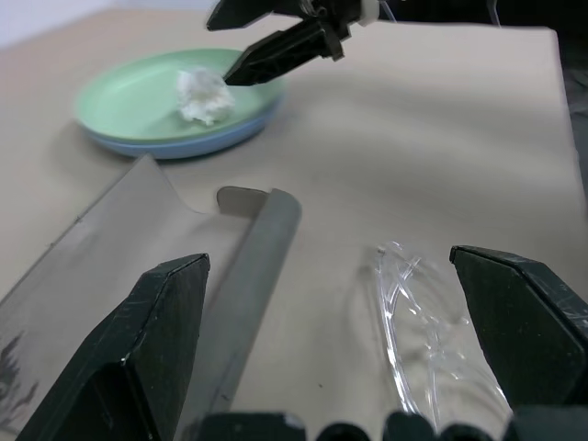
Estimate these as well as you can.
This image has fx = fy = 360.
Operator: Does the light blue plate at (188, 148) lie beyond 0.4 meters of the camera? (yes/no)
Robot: no
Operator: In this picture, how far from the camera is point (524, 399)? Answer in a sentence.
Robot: I'd say 0.073 meters.
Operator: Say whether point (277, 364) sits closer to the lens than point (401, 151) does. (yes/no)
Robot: yes
